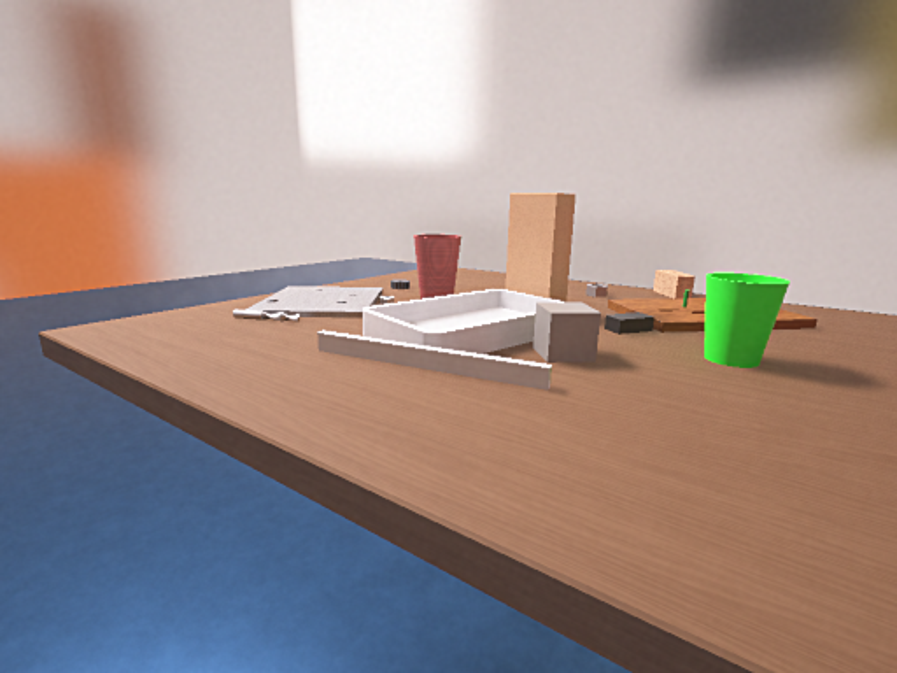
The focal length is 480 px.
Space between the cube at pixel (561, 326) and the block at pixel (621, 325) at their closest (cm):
8.2 centimeters
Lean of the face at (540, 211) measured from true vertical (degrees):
0°
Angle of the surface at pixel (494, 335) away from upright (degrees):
0°
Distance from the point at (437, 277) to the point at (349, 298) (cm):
13.0 centimeters
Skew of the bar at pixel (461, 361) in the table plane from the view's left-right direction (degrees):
24°
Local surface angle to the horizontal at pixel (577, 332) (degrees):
90°
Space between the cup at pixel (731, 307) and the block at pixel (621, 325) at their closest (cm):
8.5 centimeters
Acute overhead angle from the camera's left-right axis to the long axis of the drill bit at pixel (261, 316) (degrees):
12°
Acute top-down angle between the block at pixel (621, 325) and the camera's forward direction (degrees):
69°
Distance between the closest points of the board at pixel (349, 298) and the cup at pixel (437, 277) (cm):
6.4 centimeters
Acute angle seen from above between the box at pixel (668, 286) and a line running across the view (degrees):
87°
